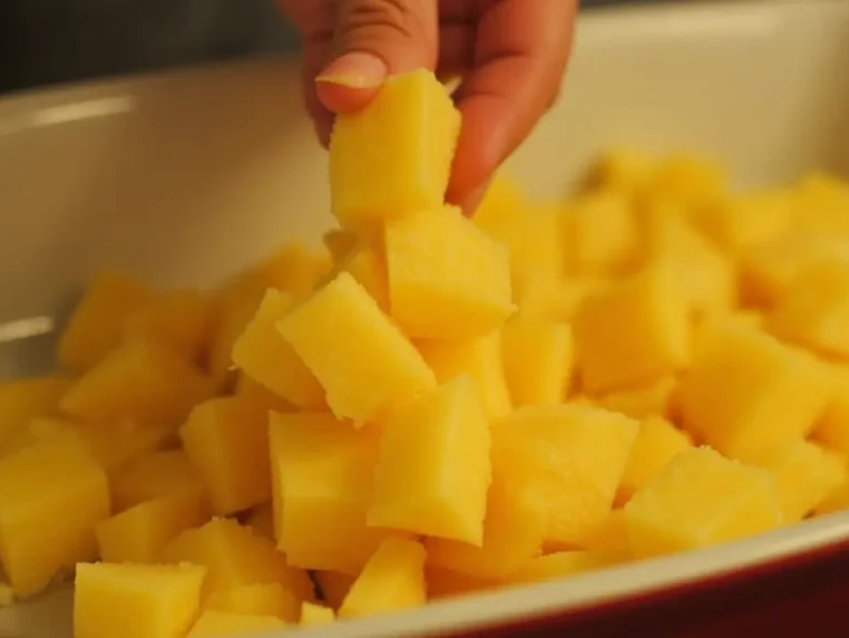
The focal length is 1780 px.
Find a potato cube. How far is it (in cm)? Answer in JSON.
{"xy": [436, 466], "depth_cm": 28.2}
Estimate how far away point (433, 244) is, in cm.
30.2
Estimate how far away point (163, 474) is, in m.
0.331
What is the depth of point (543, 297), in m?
0.370
